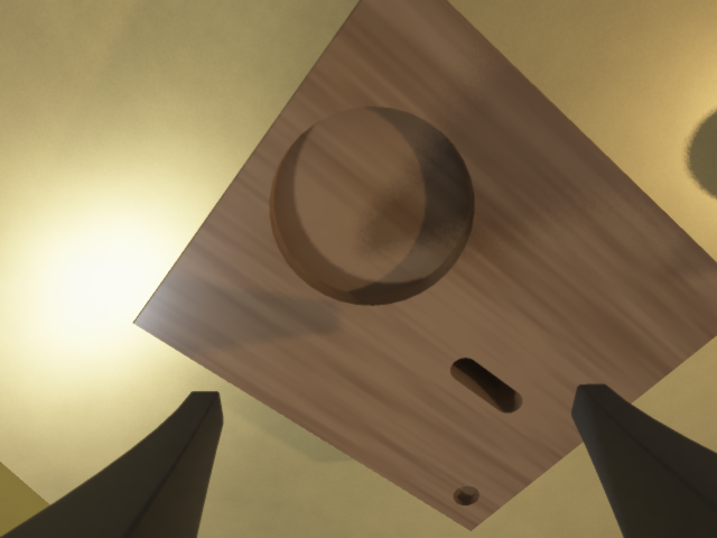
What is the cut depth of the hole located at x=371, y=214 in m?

0.008

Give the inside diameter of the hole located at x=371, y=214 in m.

0.055

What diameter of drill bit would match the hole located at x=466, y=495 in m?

0.009

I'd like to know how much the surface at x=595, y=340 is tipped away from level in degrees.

0

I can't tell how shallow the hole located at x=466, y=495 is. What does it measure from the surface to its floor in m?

0.003

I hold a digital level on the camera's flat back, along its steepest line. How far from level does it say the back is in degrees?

23

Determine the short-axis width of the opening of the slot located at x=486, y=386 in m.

0.009

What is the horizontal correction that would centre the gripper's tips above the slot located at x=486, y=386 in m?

0.038

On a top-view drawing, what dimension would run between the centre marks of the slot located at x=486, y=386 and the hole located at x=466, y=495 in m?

0.046

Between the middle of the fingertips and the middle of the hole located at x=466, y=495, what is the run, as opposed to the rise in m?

0.074

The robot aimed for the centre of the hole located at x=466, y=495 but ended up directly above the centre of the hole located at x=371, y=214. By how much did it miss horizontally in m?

0.108

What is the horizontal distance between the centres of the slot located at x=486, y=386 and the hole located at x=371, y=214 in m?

0.067

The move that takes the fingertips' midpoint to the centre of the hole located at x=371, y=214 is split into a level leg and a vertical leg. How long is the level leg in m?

0.034

